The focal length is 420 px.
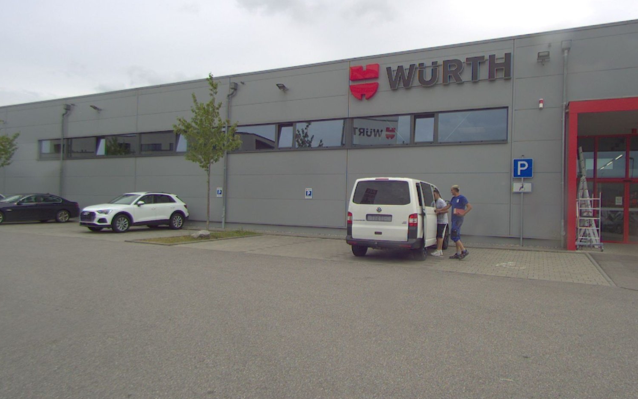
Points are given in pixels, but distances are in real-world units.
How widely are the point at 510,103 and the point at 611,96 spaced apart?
2.83 m

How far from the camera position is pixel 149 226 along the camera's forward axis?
18562mm

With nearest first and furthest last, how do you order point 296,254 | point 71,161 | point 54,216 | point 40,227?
point 296,254, point 40,227, point 54,216, point 71,161

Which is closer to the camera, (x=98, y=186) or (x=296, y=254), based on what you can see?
(x=296, y=254)

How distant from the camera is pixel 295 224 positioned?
1766 centimetres

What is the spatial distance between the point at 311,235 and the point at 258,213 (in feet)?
12.5

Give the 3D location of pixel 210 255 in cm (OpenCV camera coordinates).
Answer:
(-253, 127, 1002)

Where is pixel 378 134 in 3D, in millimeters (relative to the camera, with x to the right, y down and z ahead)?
(7788, -8130, 54852)

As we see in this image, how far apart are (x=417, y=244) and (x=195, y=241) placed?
6846mm

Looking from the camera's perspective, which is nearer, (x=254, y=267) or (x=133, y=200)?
(x=254, y=267)

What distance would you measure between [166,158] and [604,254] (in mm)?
18429

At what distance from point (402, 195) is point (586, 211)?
7.33m

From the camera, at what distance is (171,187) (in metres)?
20.9

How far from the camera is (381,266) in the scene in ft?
29.3

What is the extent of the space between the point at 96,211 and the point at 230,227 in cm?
495

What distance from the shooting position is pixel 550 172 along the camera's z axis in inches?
519

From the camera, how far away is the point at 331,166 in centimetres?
1685

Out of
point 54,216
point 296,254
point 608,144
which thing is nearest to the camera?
point 296,254

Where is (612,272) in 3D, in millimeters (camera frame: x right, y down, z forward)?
(5994, 1420, 8346)

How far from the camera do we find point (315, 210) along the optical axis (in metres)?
17.2

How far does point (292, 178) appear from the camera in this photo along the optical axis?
17679mm

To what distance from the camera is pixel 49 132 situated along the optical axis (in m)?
25.5

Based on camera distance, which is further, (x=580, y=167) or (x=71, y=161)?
(x=71, y=161)
